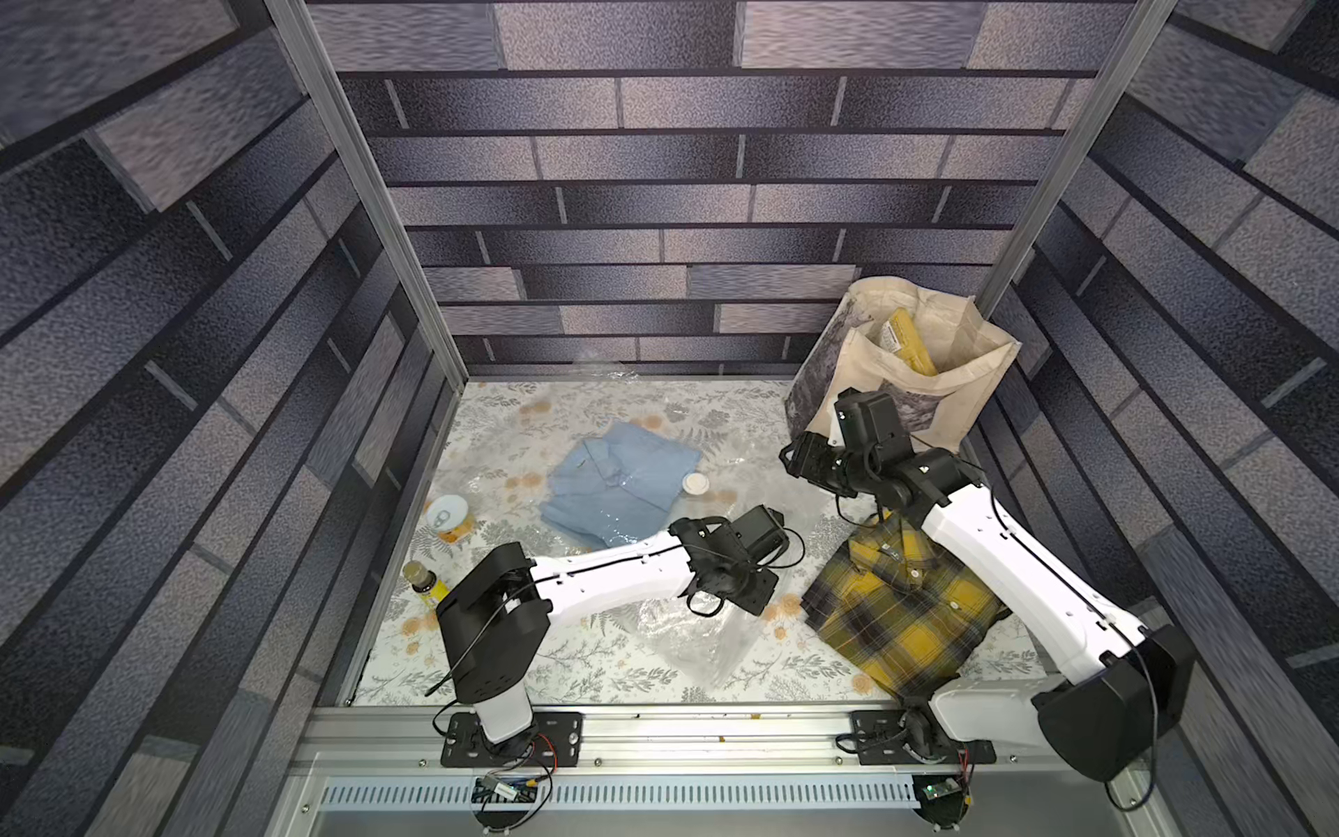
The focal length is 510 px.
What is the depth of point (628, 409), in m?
1.179
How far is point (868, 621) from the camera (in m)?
0.833
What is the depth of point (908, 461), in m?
0.555
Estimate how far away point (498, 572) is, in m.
0.463
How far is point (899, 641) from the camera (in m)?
0.806
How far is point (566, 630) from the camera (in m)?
0.862
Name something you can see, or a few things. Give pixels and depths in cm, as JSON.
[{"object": "white round tape roll", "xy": [446, 513], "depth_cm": 93.4}]
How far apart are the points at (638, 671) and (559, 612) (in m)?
0.430
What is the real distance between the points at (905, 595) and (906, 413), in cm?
32.0
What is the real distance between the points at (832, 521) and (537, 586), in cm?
68.7
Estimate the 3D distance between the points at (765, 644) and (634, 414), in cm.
56.4
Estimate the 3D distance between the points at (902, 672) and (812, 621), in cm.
14.6
